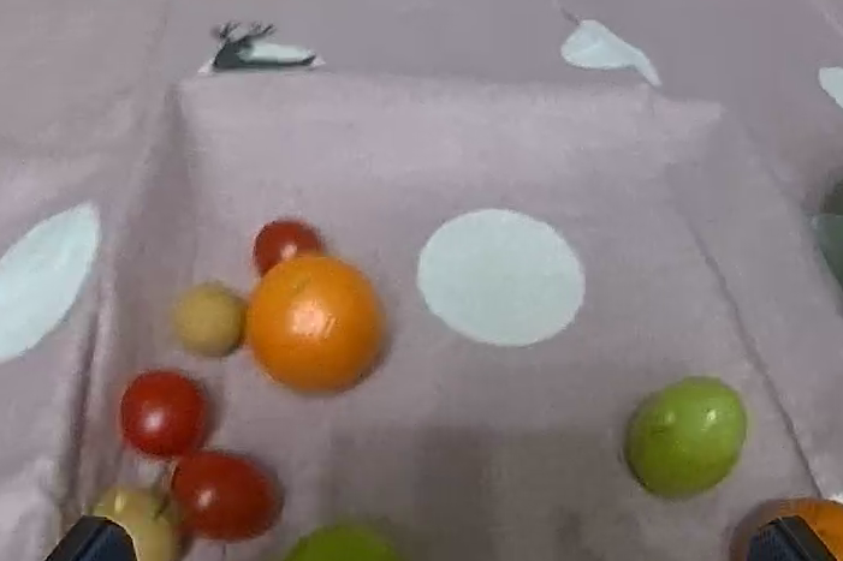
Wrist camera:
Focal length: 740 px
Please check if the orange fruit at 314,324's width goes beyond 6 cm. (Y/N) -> N
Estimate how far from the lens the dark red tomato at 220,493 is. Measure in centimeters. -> 20.0 cm
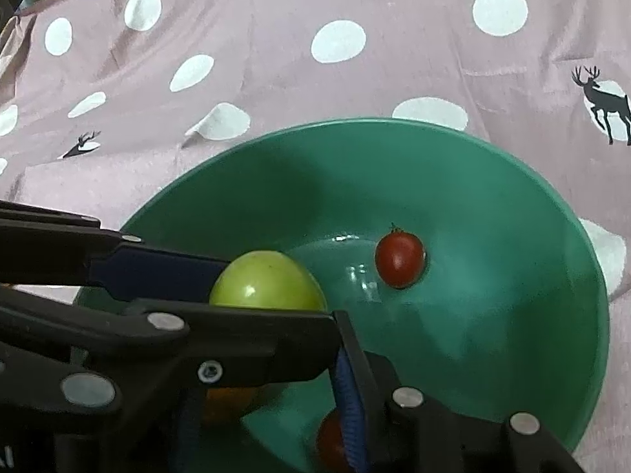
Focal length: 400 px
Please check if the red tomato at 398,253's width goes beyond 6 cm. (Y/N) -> N
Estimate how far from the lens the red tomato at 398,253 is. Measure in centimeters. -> 20.3 cm
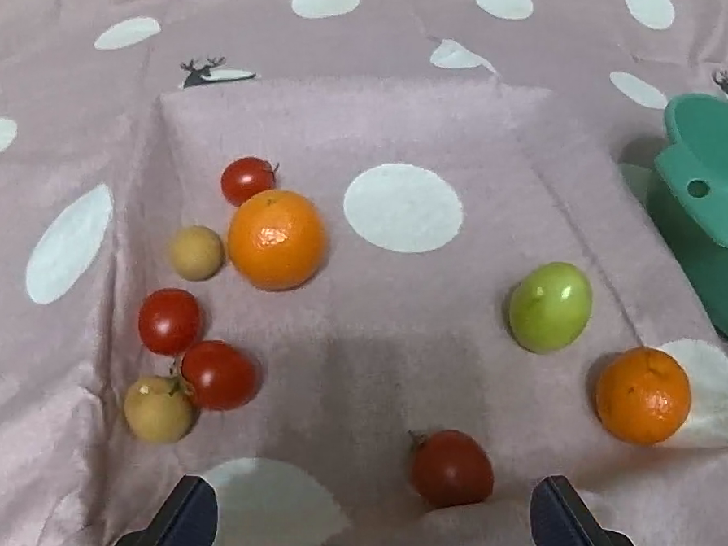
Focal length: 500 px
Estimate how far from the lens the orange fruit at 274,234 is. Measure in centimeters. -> 21.1 cm
